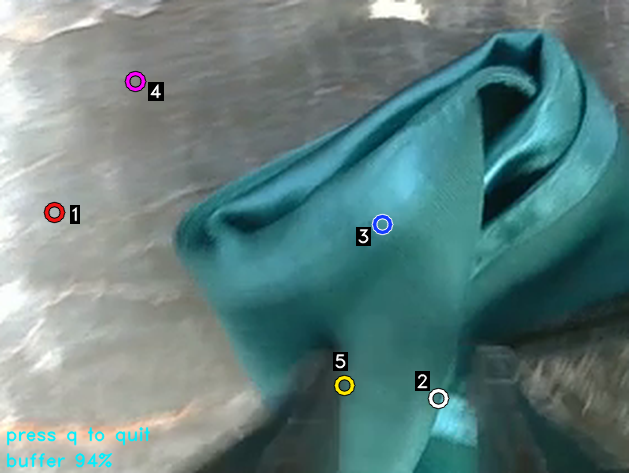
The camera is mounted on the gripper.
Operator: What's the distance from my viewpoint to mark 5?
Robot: ~14.8cm
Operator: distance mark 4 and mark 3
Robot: ~4.7cm
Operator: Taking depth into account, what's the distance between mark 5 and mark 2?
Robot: ~1.8cm
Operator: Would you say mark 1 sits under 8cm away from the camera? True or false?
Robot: false
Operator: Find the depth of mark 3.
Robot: ~13.9cm
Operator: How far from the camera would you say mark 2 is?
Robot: ~15.4cm
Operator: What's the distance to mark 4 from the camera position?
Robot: ~14.8cm
